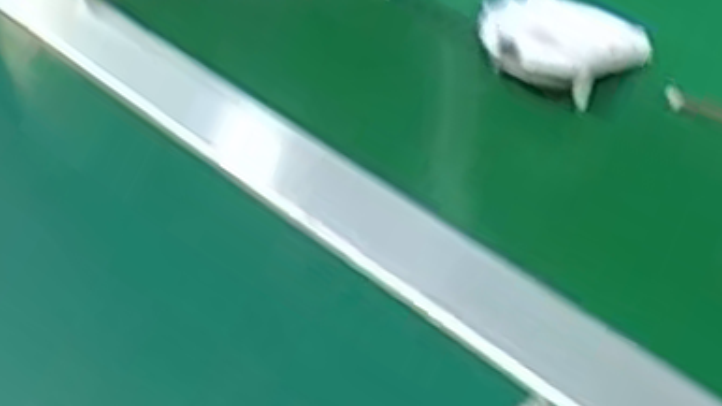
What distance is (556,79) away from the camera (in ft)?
1.982

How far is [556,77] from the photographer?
60.2 centimetres

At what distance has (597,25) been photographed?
0.619 m

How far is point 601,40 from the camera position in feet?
1.998

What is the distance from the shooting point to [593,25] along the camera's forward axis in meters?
0.619
